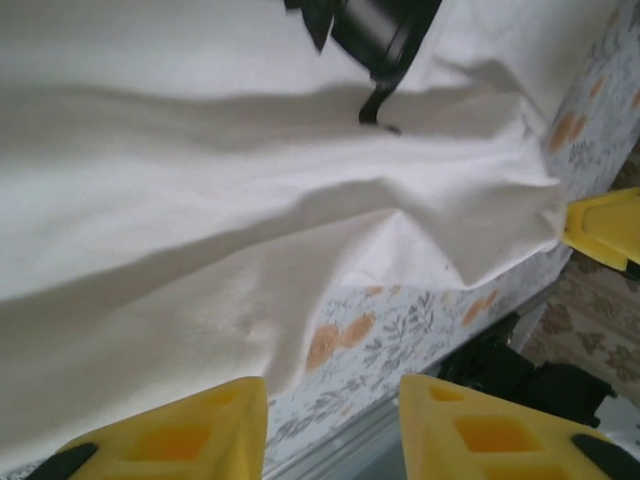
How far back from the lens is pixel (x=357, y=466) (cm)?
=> 44.2 centimetres or so.
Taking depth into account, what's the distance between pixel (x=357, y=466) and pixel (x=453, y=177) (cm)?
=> Looks like 34.2 centimetres.
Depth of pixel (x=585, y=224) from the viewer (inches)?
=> It's roughly 9.6 inches from the lens.
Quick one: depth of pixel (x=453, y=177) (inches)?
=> The camera is 9.6 inches from pixel (x=453, y=177).
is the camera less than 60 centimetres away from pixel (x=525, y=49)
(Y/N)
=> Y
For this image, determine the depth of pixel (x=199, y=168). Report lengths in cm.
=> Estimated at 14.2 centimetres.
